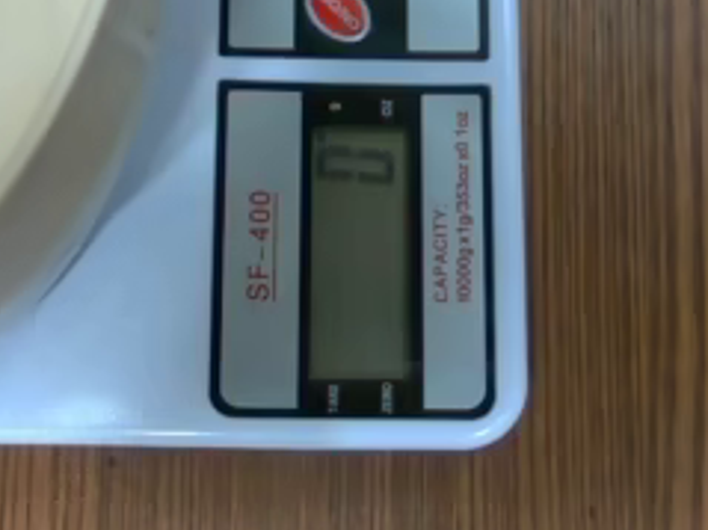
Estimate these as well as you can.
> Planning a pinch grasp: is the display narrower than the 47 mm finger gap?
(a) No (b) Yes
(b) Yes
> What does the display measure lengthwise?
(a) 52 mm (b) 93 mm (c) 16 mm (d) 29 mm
(a) 52 mm
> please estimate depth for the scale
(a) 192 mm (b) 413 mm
(a) 192 mm
